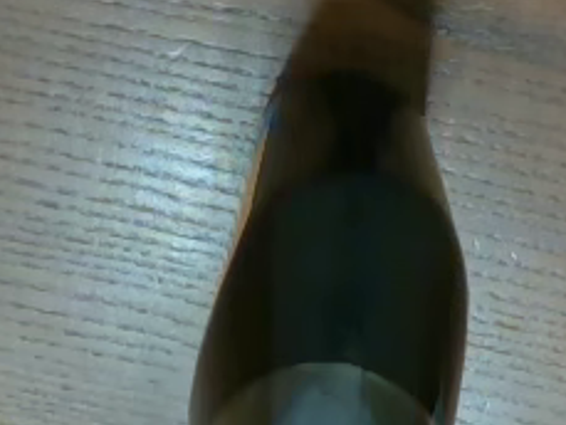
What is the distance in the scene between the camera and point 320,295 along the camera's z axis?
0.096 meters

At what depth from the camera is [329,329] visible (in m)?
0.092

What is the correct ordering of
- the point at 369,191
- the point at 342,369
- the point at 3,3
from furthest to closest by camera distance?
the point at 3,3 → the point at 369,191 → the point at 342,369

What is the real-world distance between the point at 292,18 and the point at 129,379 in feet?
0.307

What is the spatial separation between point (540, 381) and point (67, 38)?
0.126m

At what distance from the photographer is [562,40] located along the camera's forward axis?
5.82 inches

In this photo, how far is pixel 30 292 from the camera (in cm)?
18.1

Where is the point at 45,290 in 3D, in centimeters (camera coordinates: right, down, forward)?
(-5.3, 1.7, 18.0)

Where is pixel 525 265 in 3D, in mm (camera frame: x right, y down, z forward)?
(51, 11, 169)

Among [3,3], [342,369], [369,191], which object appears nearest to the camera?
[342,369]

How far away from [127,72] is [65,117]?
0.053ft

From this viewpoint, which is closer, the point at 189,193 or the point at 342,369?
the point at 342,369

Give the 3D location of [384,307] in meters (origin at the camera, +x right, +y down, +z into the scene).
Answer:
(0.012, 0.011, 0.096)

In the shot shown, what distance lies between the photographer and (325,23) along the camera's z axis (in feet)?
0.491

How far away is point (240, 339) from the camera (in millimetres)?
95

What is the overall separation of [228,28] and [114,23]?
2.2 centimetres

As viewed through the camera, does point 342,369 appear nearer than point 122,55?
Yes

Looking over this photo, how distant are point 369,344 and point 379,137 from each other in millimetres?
49

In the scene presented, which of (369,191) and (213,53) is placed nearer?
(369,191)

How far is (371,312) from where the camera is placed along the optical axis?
0.095 metres

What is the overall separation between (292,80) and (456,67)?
31 mm

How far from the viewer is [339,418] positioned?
81 mm

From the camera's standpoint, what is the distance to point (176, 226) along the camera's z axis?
0.171m
